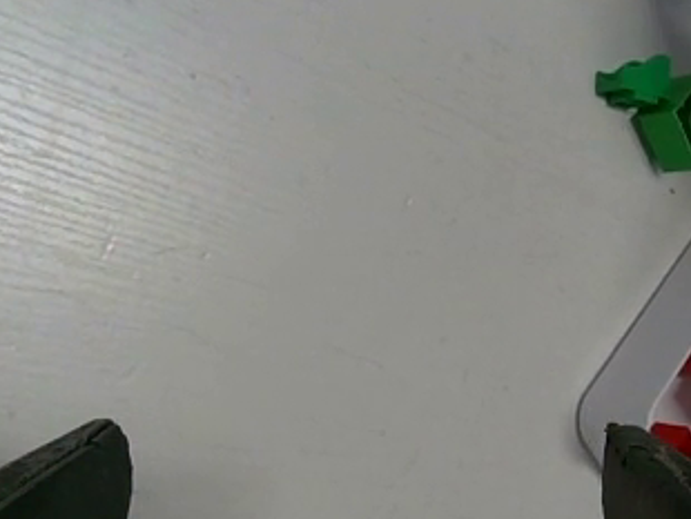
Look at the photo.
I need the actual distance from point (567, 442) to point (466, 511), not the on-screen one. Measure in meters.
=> approx. 0.062 meters
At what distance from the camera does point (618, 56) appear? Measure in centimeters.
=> approx. 39.3 centimeters
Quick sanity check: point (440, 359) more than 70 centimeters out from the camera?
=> no
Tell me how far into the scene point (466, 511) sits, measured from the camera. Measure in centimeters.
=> approx. 34.2 centimeters
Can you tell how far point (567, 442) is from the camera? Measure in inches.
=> approx. 14.7 inches
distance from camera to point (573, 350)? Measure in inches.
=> approx. 14.9 inches
